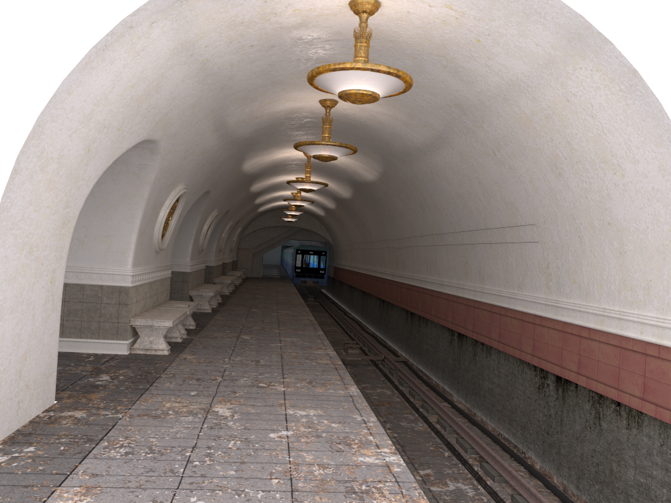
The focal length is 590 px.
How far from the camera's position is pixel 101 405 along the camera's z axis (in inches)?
226

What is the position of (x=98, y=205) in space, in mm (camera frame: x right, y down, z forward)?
(-3332, -644, 8269)

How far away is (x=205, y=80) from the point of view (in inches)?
259

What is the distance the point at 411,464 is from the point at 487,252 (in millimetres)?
3683

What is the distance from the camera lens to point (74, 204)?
560 cm

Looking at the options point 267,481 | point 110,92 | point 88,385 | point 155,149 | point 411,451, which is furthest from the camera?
point 411,451

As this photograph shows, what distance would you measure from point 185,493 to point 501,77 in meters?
4.98

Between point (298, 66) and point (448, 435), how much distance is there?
5781 mm

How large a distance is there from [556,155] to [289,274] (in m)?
35.0

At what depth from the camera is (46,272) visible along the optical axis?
525cm

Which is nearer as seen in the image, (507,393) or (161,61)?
(161,61)

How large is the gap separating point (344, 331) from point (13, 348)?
55.1ft

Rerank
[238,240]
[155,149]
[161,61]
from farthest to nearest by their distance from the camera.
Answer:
[238,240], [155,149], [161,61]

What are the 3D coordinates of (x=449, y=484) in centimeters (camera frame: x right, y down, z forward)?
(141, 289, 730)

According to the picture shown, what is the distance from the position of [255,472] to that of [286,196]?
21.4 meters

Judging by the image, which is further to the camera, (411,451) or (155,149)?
(411,451)

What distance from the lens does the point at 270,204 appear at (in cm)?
2771

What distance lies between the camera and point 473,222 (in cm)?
1001

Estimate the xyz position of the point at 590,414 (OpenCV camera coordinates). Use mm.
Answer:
(2892, 1853, 6685)

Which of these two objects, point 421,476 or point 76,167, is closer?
point 76,167

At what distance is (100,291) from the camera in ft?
27.6

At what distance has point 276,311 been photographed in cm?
1568

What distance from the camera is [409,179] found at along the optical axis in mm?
12072
